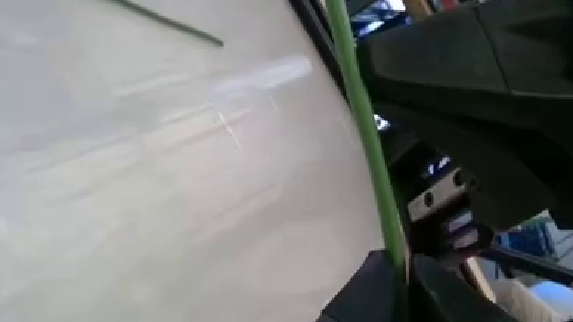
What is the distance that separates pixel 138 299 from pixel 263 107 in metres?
0.255

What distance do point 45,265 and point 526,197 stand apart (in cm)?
22.0

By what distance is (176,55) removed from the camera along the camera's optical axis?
0.409m

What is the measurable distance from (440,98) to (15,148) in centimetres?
22.8

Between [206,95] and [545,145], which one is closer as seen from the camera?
[545,145]

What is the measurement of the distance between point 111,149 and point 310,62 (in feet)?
1.233

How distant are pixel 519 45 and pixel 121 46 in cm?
30.3

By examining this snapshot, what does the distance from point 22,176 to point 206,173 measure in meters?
0.131

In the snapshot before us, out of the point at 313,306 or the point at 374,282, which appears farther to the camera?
the point at 313,306

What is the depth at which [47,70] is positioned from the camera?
0.303m

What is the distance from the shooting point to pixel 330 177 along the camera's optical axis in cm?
52.8

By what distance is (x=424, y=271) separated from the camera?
9.0cm

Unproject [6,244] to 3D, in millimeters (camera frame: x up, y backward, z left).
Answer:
(-39, -237, 127)

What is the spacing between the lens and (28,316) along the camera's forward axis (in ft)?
0.747

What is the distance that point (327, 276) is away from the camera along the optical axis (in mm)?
433

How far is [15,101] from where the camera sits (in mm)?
277

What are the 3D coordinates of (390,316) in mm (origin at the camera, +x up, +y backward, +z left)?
(-25, -72, -16)

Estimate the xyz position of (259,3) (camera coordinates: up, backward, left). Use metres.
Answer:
(0.186, -0.593, 0.029)

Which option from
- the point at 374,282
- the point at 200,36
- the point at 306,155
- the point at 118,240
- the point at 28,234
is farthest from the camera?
the point at 306,155

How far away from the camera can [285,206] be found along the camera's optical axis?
0.434 meters

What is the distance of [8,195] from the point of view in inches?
9.78

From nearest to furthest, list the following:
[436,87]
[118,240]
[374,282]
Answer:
[374,282]
[436,87]
[118,240]

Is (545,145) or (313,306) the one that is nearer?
(545,145)
